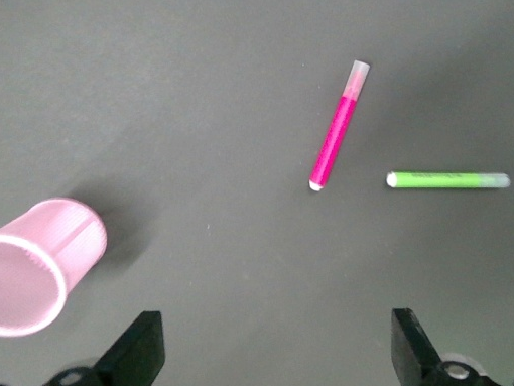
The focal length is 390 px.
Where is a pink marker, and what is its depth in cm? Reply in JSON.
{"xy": [346, 107], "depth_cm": 38.3}
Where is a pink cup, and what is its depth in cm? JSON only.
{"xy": [14, 288], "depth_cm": 36.0}
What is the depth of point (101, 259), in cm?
41.2
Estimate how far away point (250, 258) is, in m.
0.428
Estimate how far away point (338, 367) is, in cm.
48.1
